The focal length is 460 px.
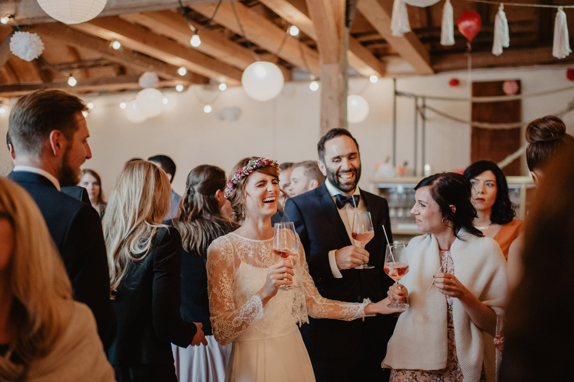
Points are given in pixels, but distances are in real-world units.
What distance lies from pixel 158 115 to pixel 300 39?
11.5ft

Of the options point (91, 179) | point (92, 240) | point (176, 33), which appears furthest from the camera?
point (176, 33)

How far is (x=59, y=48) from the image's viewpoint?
26.3 feet

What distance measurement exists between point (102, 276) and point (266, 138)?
7129 mm

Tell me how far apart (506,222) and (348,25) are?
2.81 metres

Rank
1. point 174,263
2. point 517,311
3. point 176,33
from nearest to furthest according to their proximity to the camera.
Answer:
point 517,311
point 174,263
point 176,33

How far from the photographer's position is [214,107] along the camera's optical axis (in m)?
8.67

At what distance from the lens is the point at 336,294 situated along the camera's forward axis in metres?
2.22

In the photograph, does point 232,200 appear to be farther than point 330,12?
No

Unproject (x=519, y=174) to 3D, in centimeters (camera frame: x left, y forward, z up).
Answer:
(-346, 682, 25)

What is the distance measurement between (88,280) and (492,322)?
1.43m

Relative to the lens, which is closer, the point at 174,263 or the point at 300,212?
the point at 174,263

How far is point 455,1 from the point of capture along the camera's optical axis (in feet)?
18.9

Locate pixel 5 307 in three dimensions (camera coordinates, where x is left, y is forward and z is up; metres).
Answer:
(0.51, 0.83, -0.21)

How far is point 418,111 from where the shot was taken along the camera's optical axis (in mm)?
7352

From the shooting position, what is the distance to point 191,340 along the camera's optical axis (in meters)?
1.83

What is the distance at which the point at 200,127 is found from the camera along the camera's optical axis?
8.74 meters

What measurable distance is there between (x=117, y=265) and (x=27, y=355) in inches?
37.0

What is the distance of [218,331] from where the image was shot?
5.64 ft

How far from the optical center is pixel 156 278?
1.70 meters

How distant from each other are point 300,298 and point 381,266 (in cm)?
60

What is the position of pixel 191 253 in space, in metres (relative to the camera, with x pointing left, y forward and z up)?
(0.50, 2.41, -0.33)

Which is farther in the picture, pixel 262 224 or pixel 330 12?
pixel 330 12
